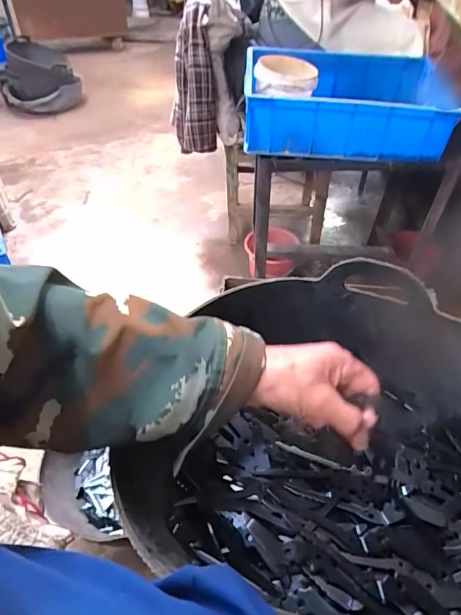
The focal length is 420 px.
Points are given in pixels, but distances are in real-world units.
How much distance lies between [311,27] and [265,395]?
1.289 meters

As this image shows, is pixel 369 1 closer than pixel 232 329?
No

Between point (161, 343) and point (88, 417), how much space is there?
7.8 centimetres

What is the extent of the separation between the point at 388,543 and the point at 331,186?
7.054 feet

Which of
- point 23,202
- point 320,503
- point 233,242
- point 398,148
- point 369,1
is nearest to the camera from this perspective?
point 320,503

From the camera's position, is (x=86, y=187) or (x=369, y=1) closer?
(x=369, y=1)

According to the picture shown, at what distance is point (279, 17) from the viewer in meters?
1.311

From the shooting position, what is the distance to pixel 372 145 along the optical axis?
108.0cm

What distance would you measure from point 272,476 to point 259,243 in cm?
99.8

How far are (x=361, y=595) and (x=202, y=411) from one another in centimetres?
19.7

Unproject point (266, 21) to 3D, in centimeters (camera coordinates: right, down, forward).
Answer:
(11.3, -88.5, 133.4)

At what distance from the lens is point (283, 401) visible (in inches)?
13.27

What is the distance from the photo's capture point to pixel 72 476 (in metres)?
1.095

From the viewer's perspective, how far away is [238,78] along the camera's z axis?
1.347m

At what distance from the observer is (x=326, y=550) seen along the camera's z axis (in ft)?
1.158

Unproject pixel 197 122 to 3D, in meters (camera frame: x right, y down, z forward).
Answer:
(-0.111, -0.620, 1.441)

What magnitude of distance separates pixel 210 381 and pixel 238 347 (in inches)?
1.47

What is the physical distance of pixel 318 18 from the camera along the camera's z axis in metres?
1.234

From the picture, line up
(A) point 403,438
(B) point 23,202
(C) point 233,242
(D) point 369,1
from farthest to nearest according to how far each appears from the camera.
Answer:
(B) point 23,202 → (C) point 233,242 → (D) point 369,1 → (A) point 403,438

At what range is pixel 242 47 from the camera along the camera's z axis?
1281 millimetres

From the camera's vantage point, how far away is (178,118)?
4.883ft

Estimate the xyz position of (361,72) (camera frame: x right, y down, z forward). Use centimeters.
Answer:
(37.6, -67.2, 122.0)

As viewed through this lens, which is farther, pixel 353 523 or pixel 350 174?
pixel 350 174
